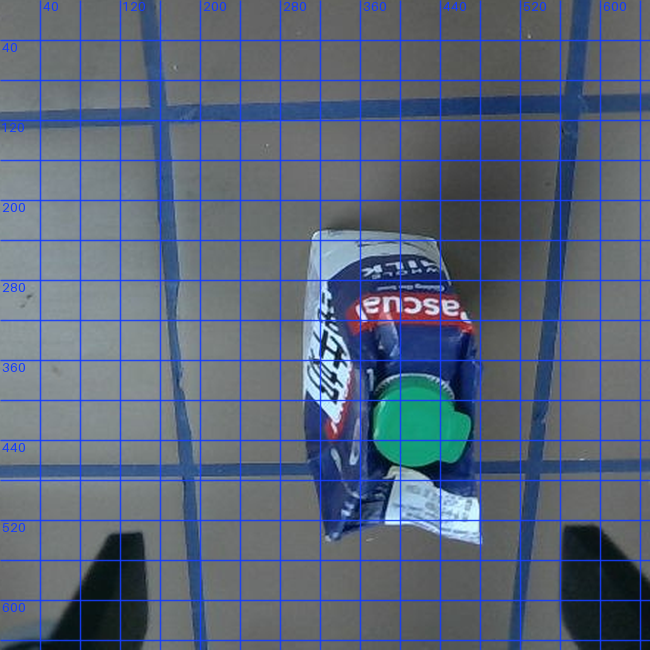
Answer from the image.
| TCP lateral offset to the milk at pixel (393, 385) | Right 22 millimeters. |
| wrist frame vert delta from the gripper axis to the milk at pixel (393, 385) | Up 16 millimeters. |
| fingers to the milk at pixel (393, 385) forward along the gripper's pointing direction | 89 millimeters. |
